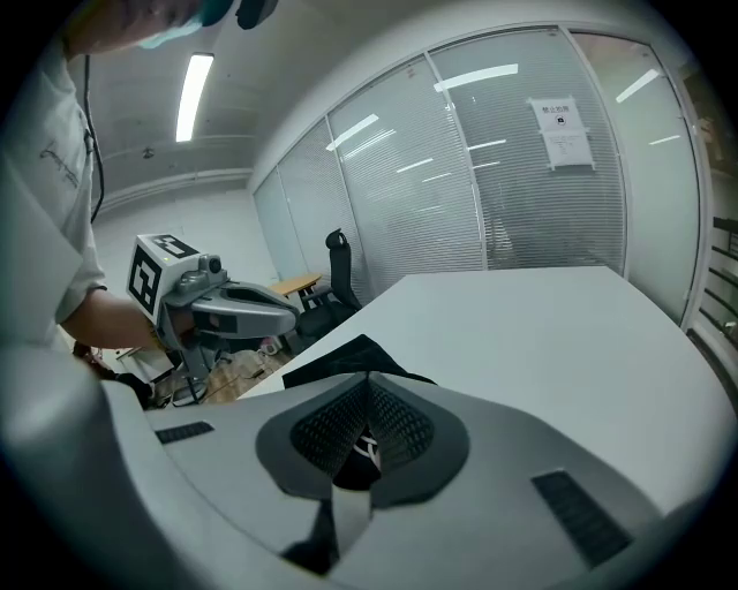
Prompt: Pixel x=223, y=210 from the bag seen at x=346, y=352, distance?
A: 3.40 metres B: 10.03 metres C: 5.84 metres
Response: A

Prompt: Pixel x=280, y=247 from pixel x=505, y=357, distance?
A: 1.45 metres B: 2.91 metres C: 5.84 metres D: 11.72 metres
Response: B

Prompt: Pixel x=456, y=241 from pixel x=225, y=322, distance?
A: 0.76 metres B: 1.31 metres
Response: B

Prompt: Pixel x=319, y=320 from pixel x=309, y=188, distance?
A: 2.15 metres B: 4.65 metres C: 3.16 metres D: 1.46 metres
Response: D

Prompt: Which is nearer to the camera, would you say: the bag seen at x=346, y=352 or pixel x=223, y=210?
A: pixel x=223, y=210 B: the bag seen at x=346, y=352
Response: B

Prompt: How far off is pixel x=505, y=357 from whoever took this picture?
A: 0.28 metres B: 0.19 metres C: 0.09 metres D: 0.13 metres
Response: A

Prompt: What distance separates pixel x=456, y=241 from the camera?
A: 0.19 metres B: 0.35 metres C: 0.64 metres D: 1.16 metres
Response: D

